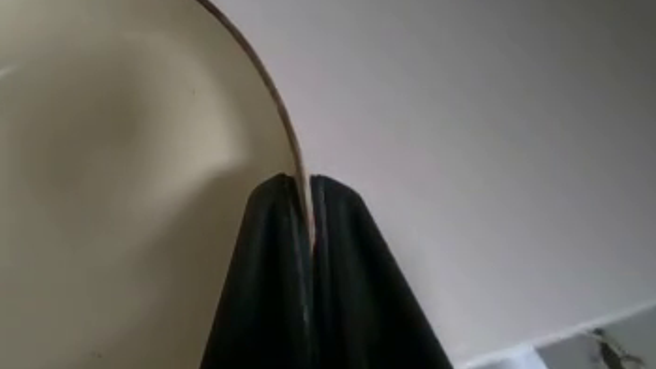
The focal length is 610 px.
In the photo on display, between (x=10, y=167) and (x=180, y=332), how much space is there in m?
0.067

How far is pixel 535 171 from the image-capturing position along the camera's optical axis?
155 mm

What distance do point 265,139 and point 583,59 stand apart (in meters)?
0.083

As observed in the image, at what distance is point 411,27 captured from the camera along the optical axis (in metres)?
0.167

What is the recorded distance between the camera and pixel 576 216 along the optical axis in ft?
0.507

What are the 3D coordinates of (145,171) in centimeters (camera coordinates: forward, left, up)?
(15.6, 4.7, 0.3)

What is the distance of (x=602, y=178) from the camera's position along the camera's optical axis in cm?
15.8

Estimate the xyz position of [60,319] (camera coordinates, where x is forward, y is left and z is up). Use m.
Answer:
(0.154, 0.070, -0.035)

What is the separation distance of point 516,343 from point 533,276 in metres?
0.016

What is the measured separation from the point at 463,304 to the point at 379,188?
0.112ft

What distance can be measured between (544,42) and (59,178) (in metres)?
0.131

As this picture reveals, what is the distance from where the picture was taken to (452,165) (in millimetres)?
156

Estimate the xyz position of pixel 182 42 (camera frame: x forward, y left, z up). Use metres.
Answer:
(0.150, 0.036, 0.035)

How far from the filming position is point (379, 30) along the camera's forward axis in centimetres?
16.7

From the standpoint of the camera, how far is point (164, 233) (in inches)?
6.07

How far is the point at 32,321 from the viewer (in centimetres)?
15.4

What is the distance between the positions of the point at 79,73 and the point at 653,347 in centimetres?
24.1

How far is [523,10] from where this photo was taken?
16.6cm
